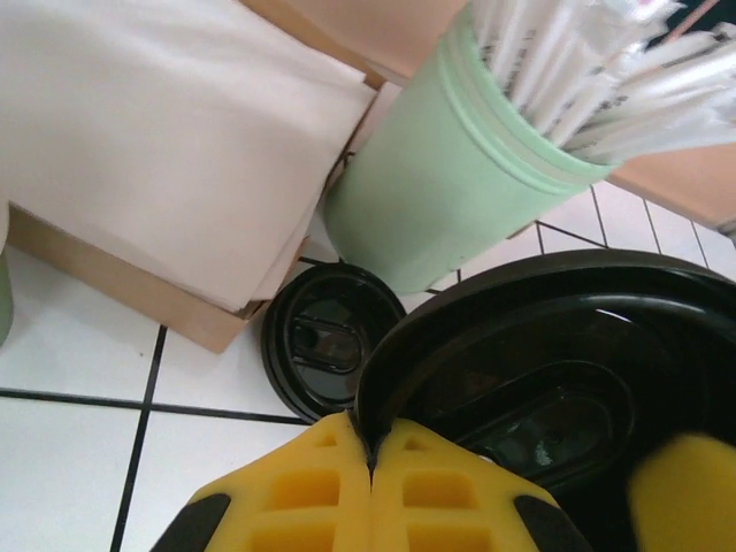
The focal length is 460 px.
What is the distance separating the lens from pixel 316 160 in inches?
10.77

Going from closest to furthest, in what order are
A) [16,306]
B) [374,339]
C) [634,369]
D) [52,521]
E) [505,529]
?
1. [505,529]
2. [634,369]
3. [52,521]
4. [16,306]
5. [374,339]

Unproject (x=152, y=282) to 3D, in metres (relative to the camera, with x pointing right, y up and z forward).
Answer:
(-0.093, -0.002, 0.198)

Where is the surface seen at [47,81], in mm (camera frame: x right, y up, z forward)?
(-153, 95, 217)

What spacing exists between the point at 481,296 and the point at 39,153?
8.43 inches

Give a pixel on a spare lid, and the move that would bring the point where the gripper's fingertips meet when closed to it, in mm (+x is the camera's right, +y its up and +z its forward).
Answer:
(328, 339), offset (-22, 0, 162)

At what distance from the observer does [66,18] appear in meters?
0.235

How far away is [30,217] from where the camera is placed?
188mm

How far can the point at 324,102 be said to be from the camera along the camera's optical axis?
291 millimetres

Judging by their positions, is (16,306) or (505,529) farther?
(16,306)

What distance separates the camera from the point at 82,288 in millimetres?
226

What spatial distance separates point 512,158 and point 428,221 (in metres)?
0.065

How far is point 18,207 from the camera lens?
0.185m

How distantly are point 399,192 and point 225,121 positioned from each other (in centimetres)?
10.6

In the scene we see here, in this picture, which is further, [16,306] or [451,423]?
[16,306]

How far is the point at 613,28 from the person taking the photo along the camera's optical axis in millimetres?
143

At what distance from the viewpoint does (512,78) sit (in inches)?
7.15

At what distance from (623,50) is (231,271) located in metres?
0.174

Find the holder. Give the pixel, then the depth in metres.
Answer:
[449,196], 0.233 metres
